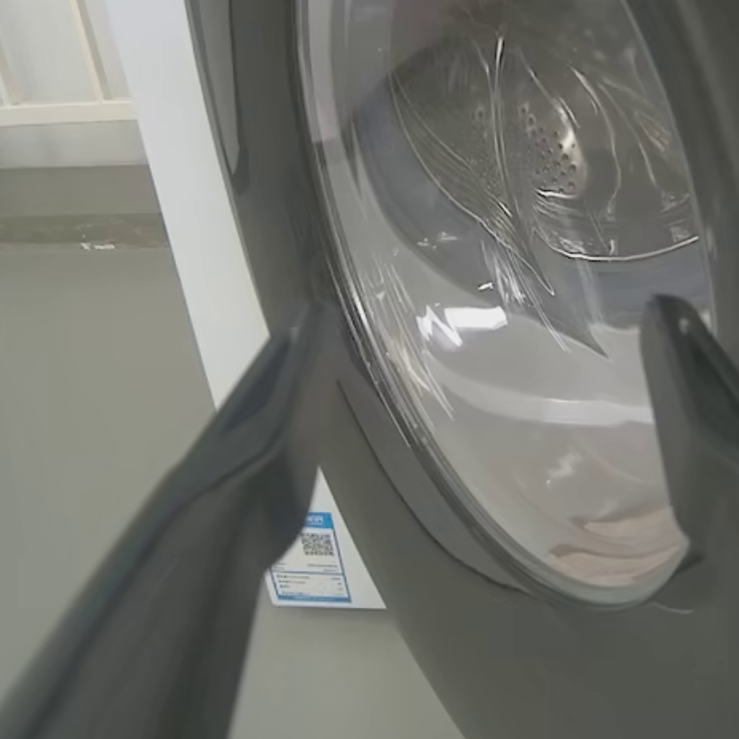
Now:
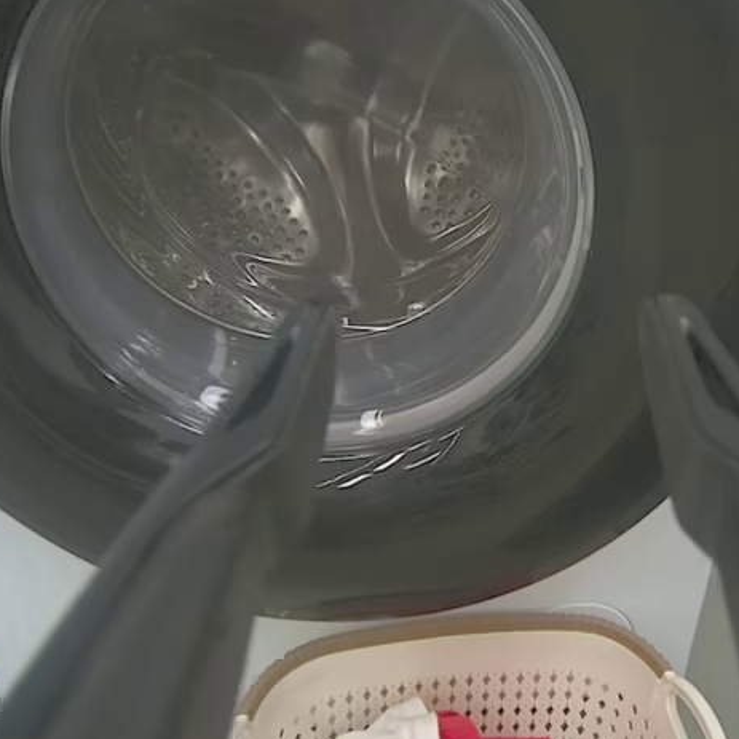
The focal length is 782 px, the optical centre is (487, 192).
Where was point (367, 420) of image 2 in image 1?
hidden
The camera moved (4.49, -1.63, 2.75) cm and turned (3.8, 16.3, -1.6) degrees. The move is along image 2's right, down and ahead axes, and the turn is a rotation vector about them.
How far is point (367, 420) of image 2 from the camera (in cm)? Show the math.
Same point in image 1: hidden, so can't triangulate
Estimated depth ≈ 47.7 cm
